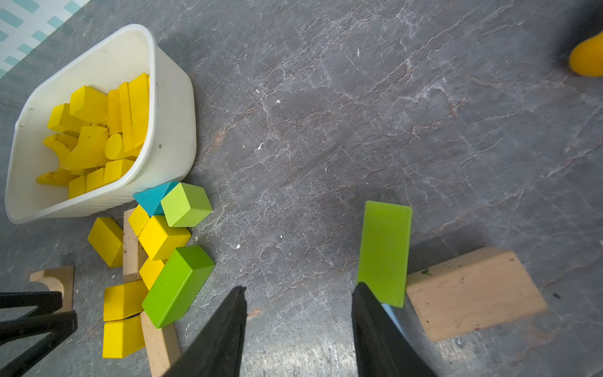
Want the thick tan wooden block seen at (473, 294) closer to the image centre? Push it from which side, left or right? right
Which direction, right or left, do you sweep the thick tan wooden block seen at (473, 294) to get it closer to the gripper, as the camera sees it? left
